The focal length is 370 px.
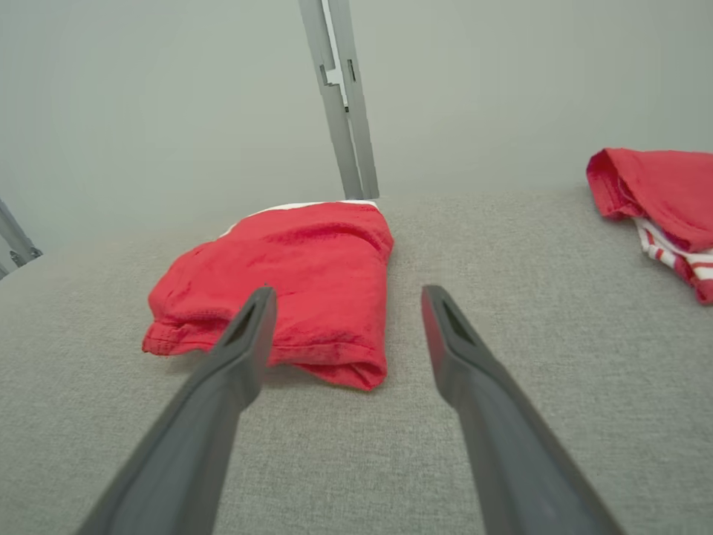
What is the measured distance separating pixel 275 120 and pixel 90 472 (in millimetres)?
661

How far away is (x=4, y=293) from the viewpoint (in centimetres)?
45.3

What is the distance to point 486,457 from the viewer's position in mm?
68

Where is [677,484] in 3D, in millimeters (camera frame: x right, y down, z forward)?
(135, 91, 154)

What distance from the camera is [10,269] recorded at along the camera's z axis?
1007mm

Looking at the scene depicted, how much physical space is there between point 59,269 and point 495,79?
0.727m

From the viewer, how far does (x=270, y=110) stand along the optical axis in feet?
2.337

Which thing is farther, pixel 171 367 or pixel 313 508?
pixel 171 367

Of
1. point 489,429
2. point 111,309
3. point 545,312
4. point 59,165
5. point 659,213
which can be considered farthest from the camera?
point 59,165

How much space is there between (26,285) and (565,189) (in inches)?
26.02

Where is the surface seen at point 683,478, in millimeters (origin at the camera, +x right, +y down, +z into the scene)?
(139, 90, 156)

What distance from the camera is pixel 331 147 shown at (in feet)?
2.419

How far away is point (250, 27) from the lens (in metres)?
0.631

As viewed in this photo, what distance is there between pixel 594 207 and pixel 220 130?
688 millimetres

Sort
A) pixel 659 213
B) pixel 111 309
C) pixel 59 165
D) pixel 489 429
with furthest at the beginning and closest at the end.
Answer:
1. pixel 59 165
2. pixel 111 309
3. pixel 659 213
4. pixel 489 429

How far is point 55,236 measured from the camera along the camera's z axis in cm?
101.0

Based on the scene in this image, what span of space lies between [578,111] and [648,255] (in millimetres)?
471

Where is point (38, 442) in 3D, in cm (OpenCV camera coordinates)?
(-21.9, 12.1, 23.3)

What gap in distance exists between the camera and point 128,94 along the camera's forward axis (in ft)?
2.410

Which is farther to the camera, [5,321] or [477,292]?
[5,321]

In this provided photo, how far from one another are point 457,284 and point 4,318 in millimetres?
492

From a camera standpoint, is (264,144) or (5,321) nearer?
(5,321)

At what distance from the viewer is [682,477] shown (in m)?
0.156
